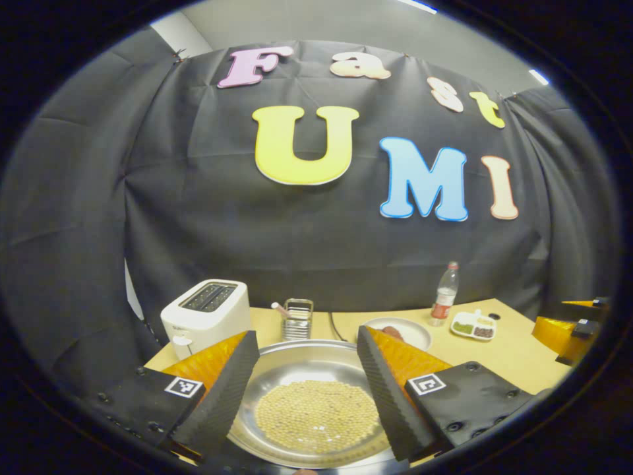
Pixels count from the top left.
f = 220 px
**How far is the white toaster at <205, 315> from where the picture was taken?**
about 0.319m

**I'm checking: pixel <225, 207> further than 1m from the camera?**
no

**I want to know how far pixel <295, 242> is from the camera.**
about 0.655m

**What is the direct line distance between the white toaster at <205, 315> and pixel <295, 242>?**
about 0.388m

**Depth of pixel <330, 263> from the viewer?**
about 0.671m

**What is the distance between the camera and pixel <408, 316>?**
about 0.620m

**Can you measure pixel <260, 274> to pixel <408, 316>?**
about 0.528m

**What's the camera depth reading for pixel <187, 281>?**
about 0.640m

